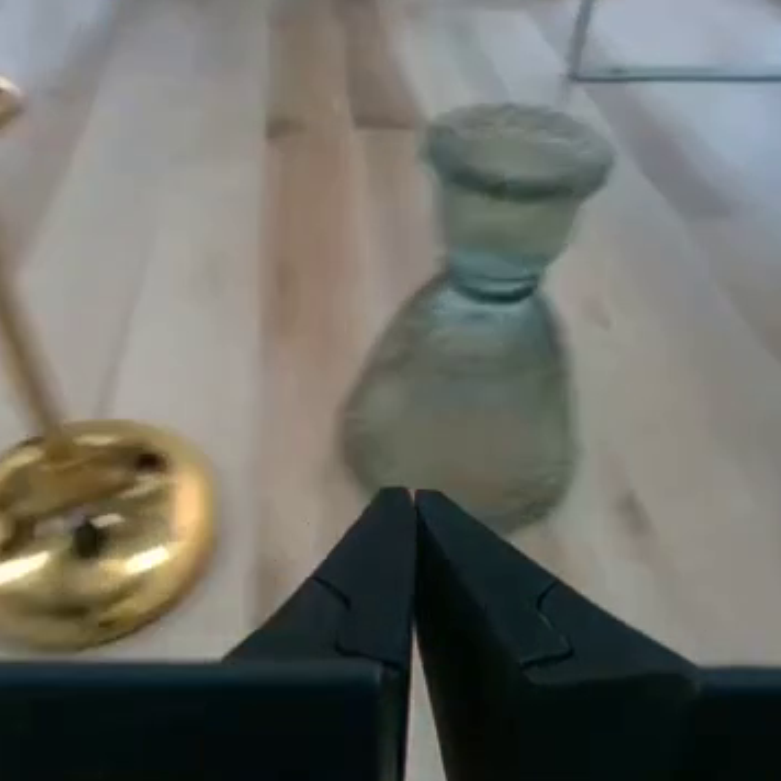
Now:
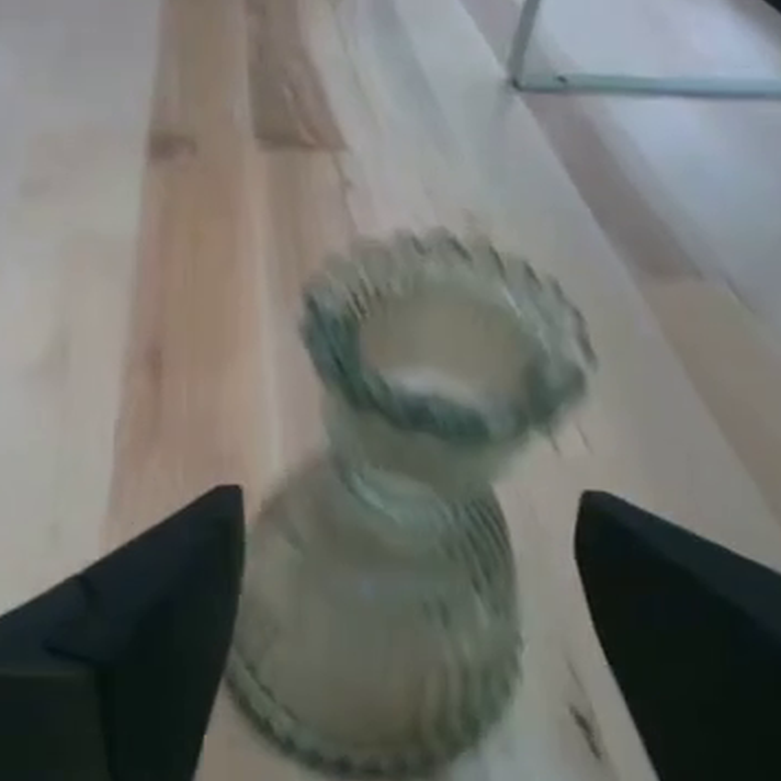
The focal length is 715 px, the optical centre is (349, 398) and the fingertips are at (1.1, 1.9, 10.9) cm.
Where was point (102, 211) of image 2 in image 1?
[232, 173]
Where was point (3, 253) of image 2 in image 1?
[161, 205]
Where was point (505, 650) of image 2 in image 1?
[565, 453]
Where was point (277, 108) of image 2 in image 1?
[372, 98]
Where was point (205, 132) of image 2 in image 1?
[312, 117]
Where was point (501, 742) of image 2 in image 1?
[563, 521]
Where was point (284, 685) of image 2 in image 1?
[401, 463]
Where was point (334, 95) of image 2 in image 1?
[418, 87]
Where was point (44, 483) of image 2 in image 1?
[210, 349]
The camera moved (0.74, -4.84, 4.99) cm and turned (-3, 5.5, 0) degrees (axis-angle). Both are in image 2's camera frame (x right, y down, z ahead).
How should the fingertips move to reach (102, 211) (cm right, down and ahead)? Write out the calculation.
Same point in image 1: (232, 173)
Lens distortion: small
Corrected for the turn = (232, 173) rotated by (3, -5.5, 0) degrees = (157, 126)
Parallax in y = 126 - 211 = -85 px
Pixels from centre = 126 - 398 = -272 px
Depth = (focal length * move down - pixels from centre * move ahead) / parallax = (715 * (-4.84) - (-272) * 4.99) / (-85) = (-3460.6 - (-1357.28)) / (-85) = -2103.32 / (-85) = 24.7 cm
Right of the camera = (x - centre x) * depth / focal length = (102 - 349) * 24.7 / 715 = -8.5 cm
Down from the camera = (y - centre y) * depth / focal length = (211 - 398) * 24.7 / 715 = -6.5 cm
Offset = (right, down, depth) - fingertips = (-8.5, -6.5, 24.7) - (1.1, 1.9, 10.9) = (-9.6, -8.4, 13.8) cm
Is that point where the fingertips would close? no
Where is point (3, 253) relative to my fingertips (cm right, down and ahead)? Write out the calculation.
Same point in image 1: (161, 205)
Lens distortion: small
Corrected for the turn = (161, 205) rotated by (3, -5.5, 0) degrees = (82, 157)
Parallax in y = 157 - 253 = -96 px
Pixels from centre = 157 - 398 = -241 px
Depth = (focal length * move down - pixels from centre * move ahead) / parallax = (715 * (-4.84) - (-241) * 4.99) / (-96) = (-3460.6 - (-1202.59)) / (-96) = -2258.01 / (-96) = 23.5 cm
Right of the camera = (x - centre x) * depth / focal length = (3 - 349) * 23.5 / 715 = -11.4 cm
Down from the camera = (y - centre y) * depth / focal length = (253 - 398) * 23.5 / 715 = -4.8 cm
Offset = (right, down, depth) - fingertips = (-11.4, -4.8, 23.5) - (1.1, 1.9, 10.9) = (-12.5, -6.7, 12.6) cm
Is that point where the fingertips would close? no
